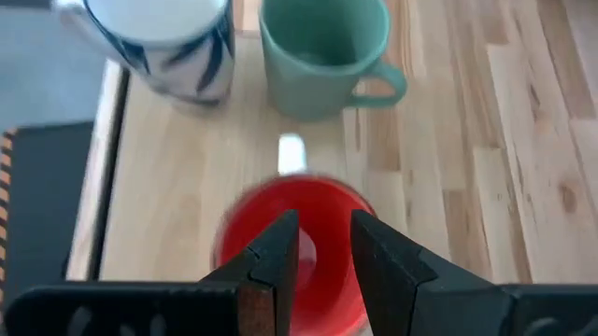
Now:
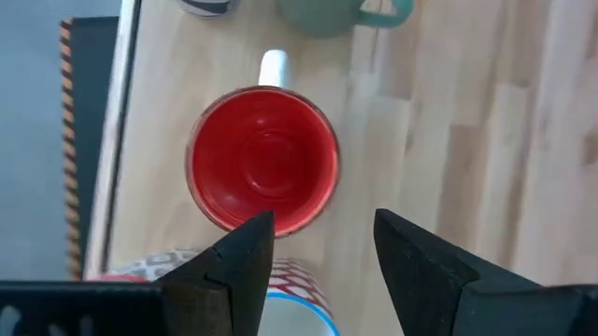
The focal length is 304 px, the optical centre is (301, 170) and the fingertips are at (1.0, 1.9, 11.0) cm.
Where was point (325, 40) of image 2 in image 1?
[317, 123]
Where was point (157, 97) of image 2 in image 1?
[143, 199]
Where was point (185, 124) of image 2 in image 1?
[178, 225]
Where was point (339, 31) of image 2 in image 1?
[331, 113]
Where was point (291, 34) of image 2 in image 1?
[283, 120]
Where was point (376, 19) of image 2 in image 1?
[366, 101]
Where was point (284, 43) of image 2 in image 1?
[278, 129]
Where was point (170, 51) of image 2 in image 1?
[158, 150]
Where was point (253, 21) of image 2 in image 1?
[246, 112]
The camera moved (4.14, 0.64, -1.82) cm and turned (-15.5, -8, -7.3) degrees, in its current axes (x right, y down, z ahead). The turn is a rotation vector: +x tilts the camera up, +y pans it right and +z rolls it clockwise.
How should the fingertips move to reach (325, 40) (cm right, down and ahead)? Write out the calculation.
In image 1: (317, 123)
Lens distortion: small
Corrected for the turn = (317, 123) rotated by (15.5, 8, 7.3) degrees = (376, 37)
Shift in x = 376 - 325 = 51 px
Pixels from centre = 376 - 301 = 75 px
Depth = (focal length * move right - pixels from centre * move ahead) / shift = (304 * 4.14 - 75 * (-1.82)) / 51 = (1258.56 - (-136.5)) / 51 = 1395.06 / 51 = 27.4 cm
Right of the camera = (x - centre x) * depth / focal length = (325 - 301) * 27.4 / 304 = 2.2 cm
Down from the camera = (y - centre y) * depth / focal length = (40 - 170) * 27.4 / 304 = -11.7 cm
Offset = (right, down, depth) - fingertips = (2.2, -11.7, 27.4) - (1.0, 1.9, 11.0) = (1.2, -13.6, 16.4) cm
Between the fingers? no
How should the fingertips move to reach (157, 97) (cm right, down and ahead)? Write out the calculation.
In image 1: (143, 199)
Lens distortion: small
Corrected for the turn = (143, 199) rotated by (15.5, 8, 7.3) degrees = (194, 100)
Shift in x = 194 - 157 = 37 px
Pixels from centre = 194 - 301 = -107 px
Depth = (focal length * move right - pixels from centre * move ahead) / shift = (304 * 4.14 - (-107) * (-1.82)) / 37 = (1258.56 - 194.74) / 37 = 1063.82 / 37 = 28.8 cm
Right of the camera ≈ -13.8 cm
Down from the camera ≈ -7.0 cm
Offset = (right, down, depth) - fingertips = (-13.8, -7.0, 28.8) - (1.0, 1.9, 11.0) = (-14.8, -8.9, 17.8) cm
Between the fingers? no
